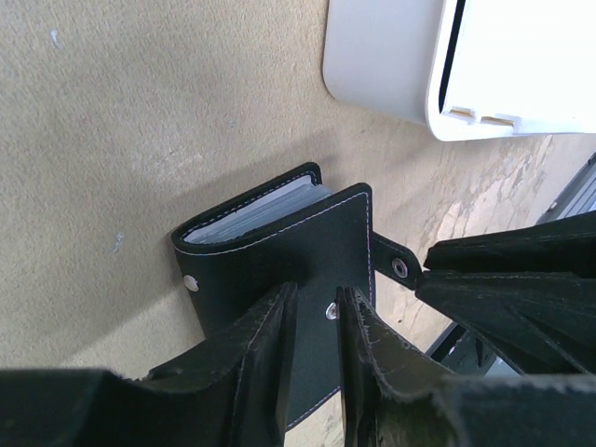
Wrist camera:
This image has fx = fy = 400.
Please tell me the depth of the black card holder @ column 310, row 250 as seen from the camera. A rough figure will do. Answer in a sentence. The black card holder @ column 310, row 250 has a depth from the camera of 15 centimeters.
